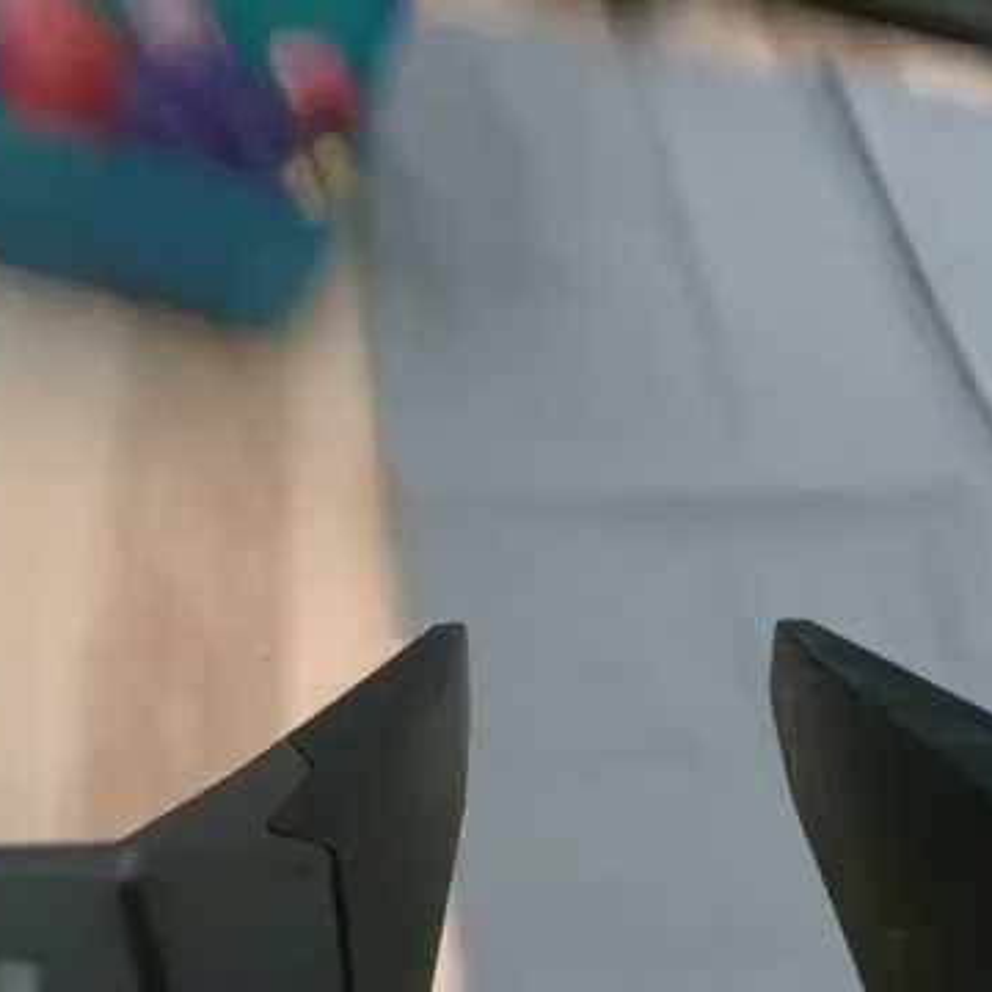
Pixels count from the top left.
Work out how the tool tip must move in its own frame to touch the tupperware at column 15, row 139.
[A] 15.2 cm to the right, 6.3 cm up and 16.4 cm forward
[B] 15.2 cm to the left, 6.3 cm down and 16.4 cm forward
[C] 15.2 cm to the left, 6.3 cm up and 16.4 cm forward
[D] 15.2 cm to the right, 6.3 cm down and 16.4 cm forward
[C] 15.2 cm to the left, 6.3 cm up and 16.4 cm forward
